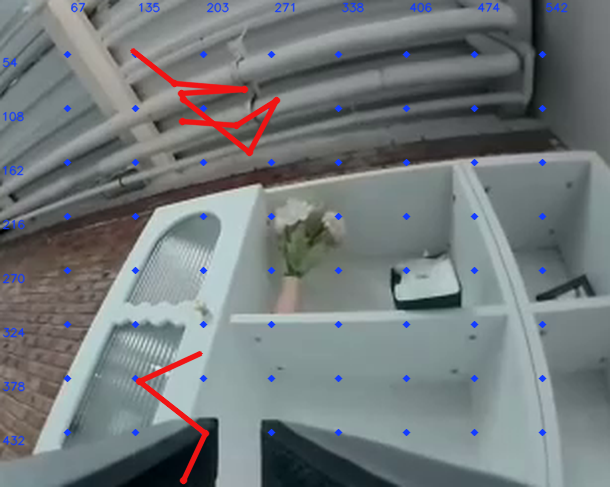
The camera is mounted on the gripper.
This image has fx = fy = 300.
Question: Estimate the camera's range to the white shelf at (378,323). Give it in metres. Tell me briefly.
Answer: 0.400 m.

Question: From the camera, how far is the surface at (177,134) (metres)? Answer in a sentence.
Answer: The surface at (177,134) sits about 1.295 m away.

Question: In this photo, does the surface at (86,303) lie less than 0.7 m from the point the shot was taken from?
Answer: No.

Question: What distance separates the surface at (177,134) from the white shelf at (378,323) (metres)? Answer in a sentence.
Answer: They're about 1.291 m apart.

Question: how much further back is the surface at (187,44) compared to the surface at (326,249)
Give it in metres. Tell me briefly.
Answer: Something like 0.682 m.

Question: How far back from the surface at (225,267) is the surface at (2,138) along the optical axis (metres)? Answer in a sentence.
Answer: It's 1.215 m farther away.

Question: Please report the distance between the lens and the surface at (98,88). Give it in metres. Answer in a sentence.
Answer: I'd estimate 1.282 m.

